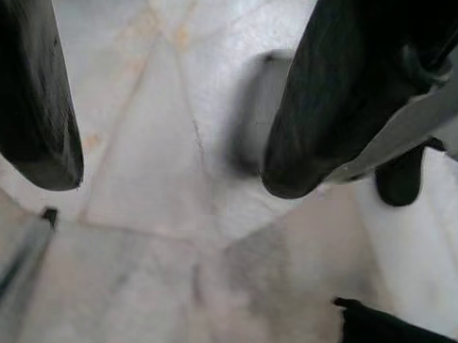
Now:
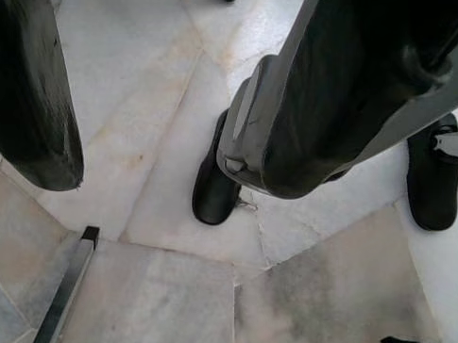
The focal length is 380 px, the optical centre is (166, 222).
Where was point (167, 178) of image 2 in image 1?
[124, 159]
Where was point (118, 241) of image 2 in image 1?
[77, 222]
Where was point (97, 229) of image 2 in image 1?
[56, 210]
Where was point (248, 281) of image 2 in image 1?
[206, 259]
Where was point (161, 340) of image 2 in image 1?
[121, 318]
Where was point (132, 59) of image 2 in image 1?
[87, 41]
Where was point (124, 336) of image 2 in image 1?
[84, 315]
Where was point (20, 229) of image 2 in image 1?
out of view
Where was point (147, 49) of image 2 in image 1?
[102, 30]
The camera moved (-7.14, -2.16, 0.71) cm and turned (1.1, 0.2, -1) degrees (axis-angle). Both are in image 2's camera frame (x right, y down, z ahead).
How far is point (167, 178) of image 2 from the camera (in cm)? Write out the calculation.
Same point in image 1: (124, 159)
Lens distortion: small
With the camera's turn undone = (124, 159) rotated by (-1.1, -0.2, 1) degrees = (124, 166)
Parallax in x = 124 - 167 = -43 px
Pixels from centre = 124 - 166 = -42 px
Depth = (focal length * move right - pixels from centre * move ahead) / parallax = (380 * (-7.14) - (-42) * 0.71) / (-43) = (-2713.2 - (-29.82)) / (-43) = -2683.38 / (-43) = 62.4 cm
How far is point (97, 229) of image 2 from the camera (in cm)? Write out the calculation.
Same point in image 1: (56, 210)
Lens distortion: small
With the camera's turn undone = (56, 210) rotated by (-1.1, -0.2, 1) degrees = (55, 215)
Parallax in x = 55 - 97 = -42 px
Pixels from centre = 55 - 166 = -111 px
Depth = (focal length * move right - pixels from centre * move ahead) / parallax = (380 * (-7.14) - (-111) * 0.71) / (-42) = (-2713.2 - (-78.81)) / (-42) = -2634.39 / (-42) = 62.7 cm
